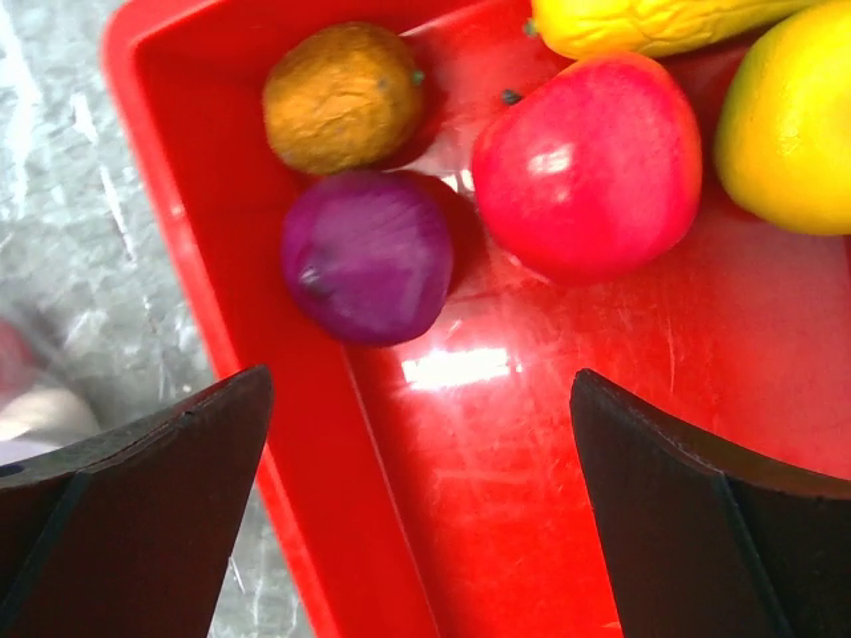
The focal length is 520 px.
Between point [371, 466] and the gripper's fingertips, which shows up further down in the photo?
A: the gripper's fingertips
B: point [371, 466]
B
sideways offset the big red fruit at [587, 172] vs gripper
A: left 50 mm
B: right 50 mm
B
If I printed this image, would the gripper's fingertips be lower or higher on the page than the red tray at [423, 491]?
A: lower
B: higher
B
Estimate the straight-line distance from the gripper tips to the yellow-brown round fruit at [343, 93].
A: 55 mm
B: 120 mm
B
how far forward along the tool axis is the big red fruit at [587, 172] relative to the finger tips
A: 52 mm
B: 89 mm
A
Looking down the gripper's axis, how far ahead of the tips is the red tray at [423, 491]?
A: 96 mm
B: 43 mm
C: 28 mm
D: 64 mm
C
